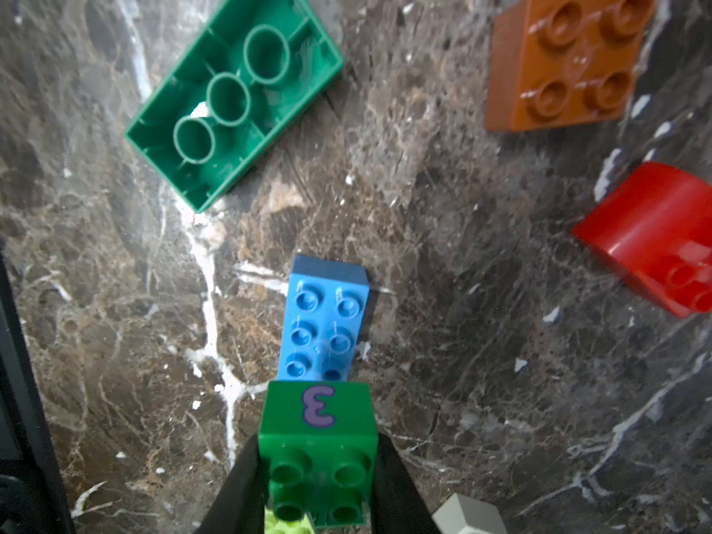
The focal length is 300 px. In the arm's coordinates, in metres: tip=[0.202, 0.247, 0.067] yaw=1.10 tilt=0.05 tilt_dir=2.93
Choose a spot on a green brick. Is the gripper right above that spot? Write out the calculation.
Green brick: at (317, 442)
Going straight down, the gripper lands at: (316, 445)
Error right in the image ≈ 0.000 m
Error up in the image ≈ 0.018 m
Image right, in the arm's axes = (cos(yaw), sin(yaw)) = (cos(1.10), sin(1.10)) = (0.454, 0.891)
Image up, in the arm's axes = (-sin(yaw), cos(yaw)) = (-0.891, 0.454)
Move = error right · image right + error up · image up = 0.000 · (0.454, 0.891) + 0.018 · (-0.891, 0.454) = (-0.016, 0.008) m
New position = tip + move = (0.202, 0.247) + (-0.016, 0.008) = (0.186, 0.255) m
Length of the move = √((-0.016)² + 0.008²) = 0.018 m
Lined up (within 0.02 m)? 0.018 < 0.02, so yes
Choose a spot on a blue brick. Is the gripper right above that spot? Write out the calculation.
Blue brick: at (329, 286)
Going straight down, the gripper lands at: (316, 445)
Error right in the image ≈ 0.004 m
Error up in the image ≈ 0.034 m
Image right, in the arm's axes = (cos(yaw), sin(yaw)) = (cos(1.10), sin(1.10)) = (0.454, 0.891)
Image up, in the arm's axes = (-sin(yaw), cos(yaw)) = (-0.891, 0.454)
Move = error right · image right + error up · image up = 0.004 · (0.454, 0.891) + 0.034 · (-0.891, 0.454) = (-0.028, 0.019) m
New position = tip + move = (0.202, 0.247) + (-0.028, 0.019) = (0.174, 0.266) m
Length of the move = √((-0.028)² + 0.019²) = 0.034 m
Lined up (within 0.02 m)? 0.034 ≥ 0.02, so no
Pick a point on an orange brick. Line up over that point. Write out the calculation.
Orange brick: at (563, 45)
Going straight down, the gripper lands at: (316, 445)
Error right in the image ≈ 0.068 m
Error up in the image ≈ 0.106 m
Image right, in the arm's axes = (cos(yaw), sin(yaw)) = (cos(1.10), sin(1.10)) = (0.454, 0.891)
Image up, in the arm's axes = (-sin(yaw), cos(yaw)) = (-0.891, 0.454)
Move = error right · image right + error up · image up = 0.068 · (0.454, 0.891) + 0.106 · (-0.891, 0.454) = (-0.064, 0.109) m
New position = tip + move = (0.202, 0.247) + (-0.064, 0.109) = (0.138, 0.356) m
Length of the move = √((-0.064)² + 0.109²) = 0.126 m
Lined up already (within 0.02 m)? 0.126 ≥ 0.02, so no
